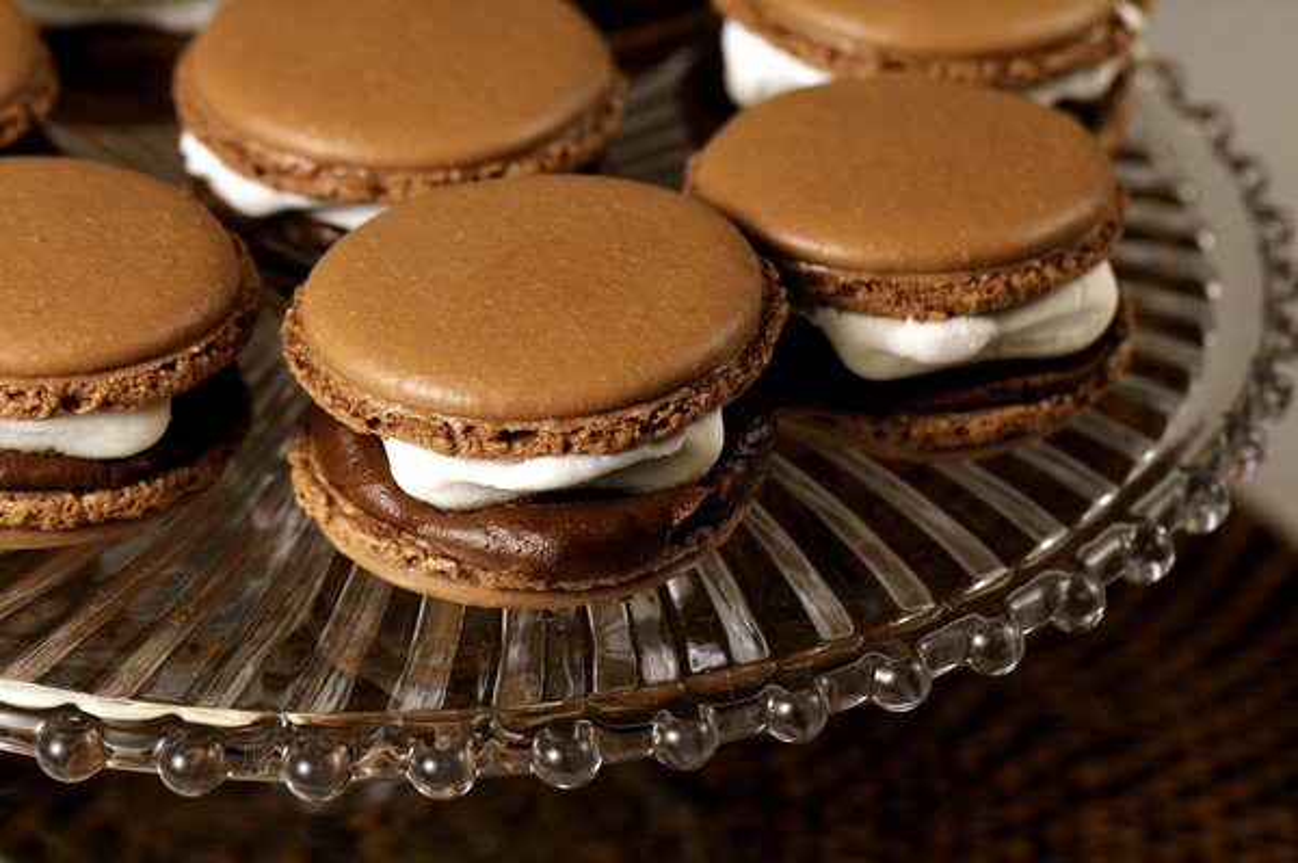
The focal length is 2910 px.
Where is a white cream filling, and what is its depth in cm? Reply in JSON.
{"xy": [557, 472], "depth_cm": 29.5}
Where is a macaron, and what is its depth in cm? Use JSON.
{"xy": [535, 388], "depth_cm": 29.2}
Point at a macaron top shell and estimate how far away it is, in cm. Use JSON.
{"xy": [533, 297], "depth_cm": 30.2}
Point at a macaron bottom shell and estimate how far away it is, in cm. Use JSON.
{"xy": [942, 396], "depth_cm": 32.7}
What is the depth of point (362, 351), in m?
0.30
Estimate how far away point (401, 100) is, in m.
0.34
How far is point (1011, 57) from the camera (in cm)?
36.1
